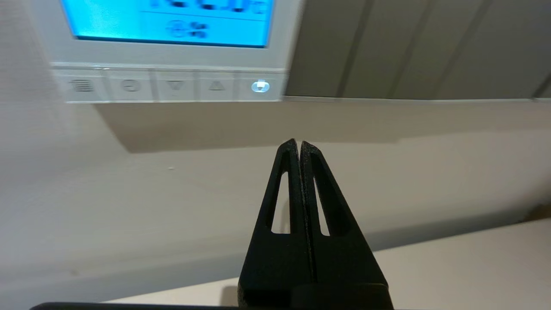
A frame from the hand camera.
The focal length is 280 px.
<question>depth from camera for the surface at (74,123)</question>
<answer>13.1 cm</answer>
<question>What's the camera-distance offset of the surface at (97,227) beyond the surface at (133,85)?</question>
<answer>7.9 cm</answer>
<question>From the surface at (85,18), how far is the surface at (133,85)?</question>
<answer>2.6 cm</answer>
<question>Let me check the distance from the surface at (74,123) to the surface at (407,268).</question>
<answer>29.1 cm</answer>
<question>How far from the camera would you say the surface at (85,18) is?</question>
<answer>9.0 cm</answer>
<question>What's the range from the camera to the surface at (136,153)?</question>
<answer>15.2 cm</answer>
